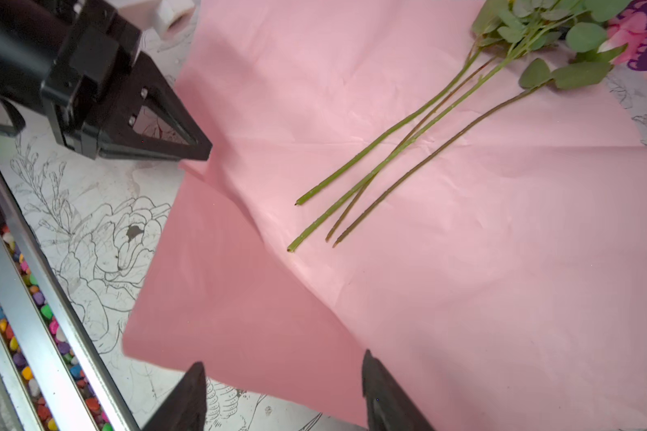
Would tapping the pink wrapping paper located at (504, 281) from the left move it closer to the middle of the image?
no
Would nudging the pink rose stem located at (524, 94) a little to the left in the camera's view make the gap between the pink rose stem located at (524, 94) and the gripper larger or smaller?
smaller
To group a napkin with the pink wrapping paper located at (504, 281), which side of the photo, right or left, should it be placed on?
right
